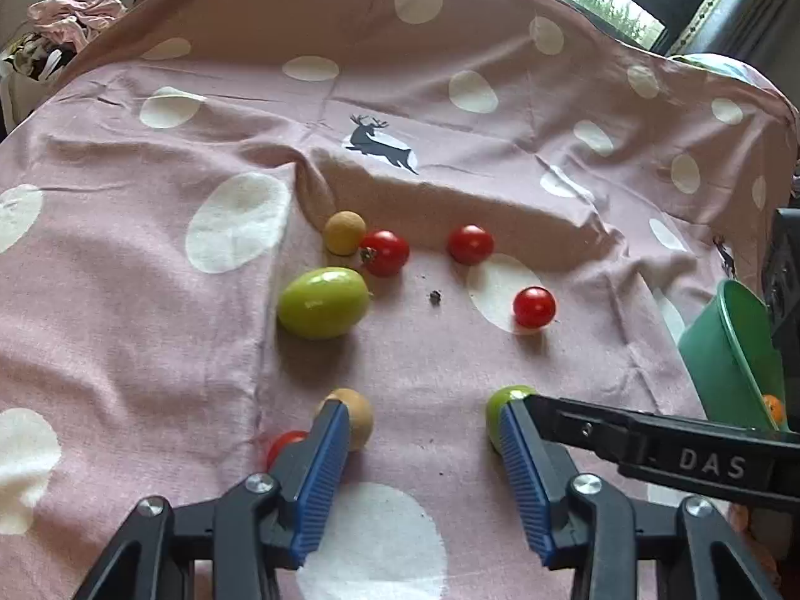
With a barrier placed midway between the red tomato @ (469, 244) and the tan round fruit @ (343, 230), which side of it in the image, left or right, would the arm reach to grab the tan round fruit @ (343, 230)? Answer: Left
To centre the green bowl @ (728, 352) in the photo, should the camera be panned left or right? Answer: Right
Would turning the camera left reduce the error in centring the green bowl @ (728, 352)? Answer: No
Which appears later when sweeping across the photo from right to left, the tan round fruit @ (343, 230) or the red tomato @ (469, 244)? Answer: The tan round fruit
